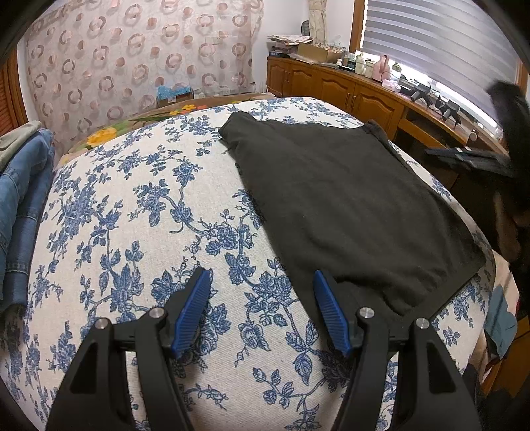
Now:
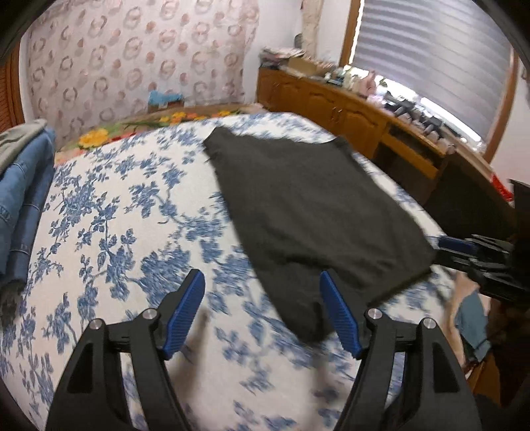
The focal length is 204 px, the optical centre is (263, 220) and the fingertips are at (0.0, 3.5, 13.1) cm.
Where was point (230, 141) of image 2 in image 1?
[250, 128]
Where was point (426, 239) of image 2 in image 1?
[471, 237]
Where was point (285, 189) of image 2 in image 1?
[319, 183]
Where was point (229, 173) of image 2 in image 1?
[253, 165]
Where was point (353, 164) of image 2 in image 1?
[388, 153]
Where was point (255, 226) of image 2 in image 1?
[293, 232]
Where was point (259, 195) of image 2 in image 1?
[291, 192]
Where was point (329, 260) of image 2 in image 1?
[378, 271]
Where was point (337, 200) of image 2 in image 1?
[377, 195]
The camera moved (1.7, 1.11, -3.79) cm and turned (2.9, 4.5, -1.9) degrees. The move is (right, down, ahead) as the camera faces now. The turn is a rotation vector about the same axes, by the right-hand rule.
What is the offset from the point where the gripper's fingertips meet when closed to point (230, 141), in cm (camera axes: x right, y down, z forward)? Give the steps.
Match in image 1: (250, 128)
Lens distortion: small
With the camera's turn undone = (250, 128) rotated by (-2.9, -4.5, 1.9) degrees = (237, 139)
Disparity in x = 237 - 230 = 7 px, too small to triangulate
Depth by eye ~ 26.9 cm
Right of the camera ~ -4.7 cm
Down from the camera ~ -11.0 cm
Offset = (right, down, depth) - fingertips = (-4.7, -11.0, 26.9) - (0.0, 3.5, 13.1) = (-4.7, -14.5, 13.8) cm
Would closing now pinch that exact spot? no
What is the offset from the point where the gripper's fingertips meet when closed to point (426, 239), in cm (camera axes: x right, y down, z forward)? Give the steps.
Match in image 1: (471, 237)
Lens distortion: too large to triangulate
Depth by eye ~ 19.8 cm
Right of the camera ~ 20.8 cm
Down from the camera ~ 2.4 cm
Offset = (right, down, depth) - fingertips = (20.8, 2.4, 19.8) - (0.0, 3.5, 13.1) = (20.8, -1.1, 6.7) cm
Would closing now pinch that exact spot? no
